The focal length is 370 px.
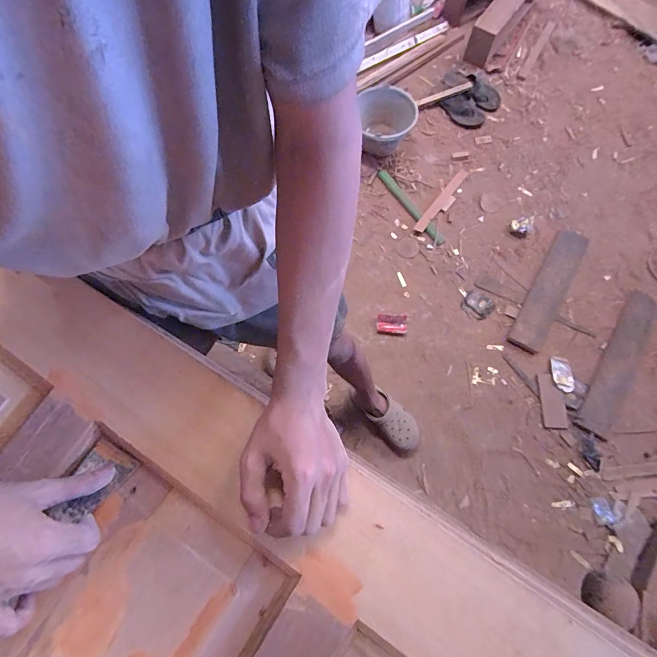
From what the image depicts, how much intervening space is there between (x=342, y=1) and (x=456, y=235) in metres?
1.388

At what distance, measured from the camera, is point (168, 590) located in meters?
0.333

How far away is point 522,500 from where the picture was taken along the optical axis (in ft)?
3.913

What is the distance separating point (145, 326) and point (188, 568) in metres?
0.238

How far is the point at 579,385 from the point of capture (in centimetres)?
129.1

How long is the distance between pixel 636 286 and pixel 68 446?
69.88 inches

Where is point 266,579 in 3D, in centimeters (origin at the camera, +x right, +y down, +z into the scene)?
(-5.5, 22.6, 33.3)

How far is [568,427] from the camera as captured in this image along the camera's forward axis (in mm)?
1258

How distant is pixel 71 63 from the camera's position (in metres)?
0.180

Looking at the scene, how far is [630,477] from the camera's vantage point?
1214 mm

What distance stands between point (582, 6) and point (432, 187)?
51.77 inches

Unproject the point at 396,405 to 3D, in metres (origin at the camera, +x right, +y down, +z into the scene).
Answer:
(0.225, 0.257, 1.235)

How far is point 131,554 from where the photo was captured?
34.0 cm

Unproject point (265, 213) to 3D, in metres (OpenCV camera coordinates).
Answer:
(-0.077, -0.139, 0.449)

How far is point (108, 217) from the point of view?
10.86 inches

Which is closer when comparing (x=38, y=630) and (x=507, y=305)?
(x=38, y=630)

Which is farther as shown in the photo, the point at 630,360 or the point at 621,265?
the point at 621,265

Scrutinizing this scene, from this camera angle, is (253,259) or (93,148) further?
(253,259)

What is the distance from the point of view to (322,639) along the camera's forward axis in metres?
0.320

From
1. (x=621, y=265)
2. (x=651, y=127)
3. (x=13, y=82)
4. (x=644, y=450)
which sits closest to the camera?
(x=13, y=82)

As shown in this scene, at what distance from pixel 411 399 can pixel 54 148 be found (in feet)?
4.083

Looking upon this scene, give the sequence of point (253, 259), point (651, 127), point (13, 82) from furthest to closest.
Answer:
point (651, 127)
point (253, 259)
point (13, 82)

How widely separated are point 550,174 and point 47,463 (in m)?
1.902
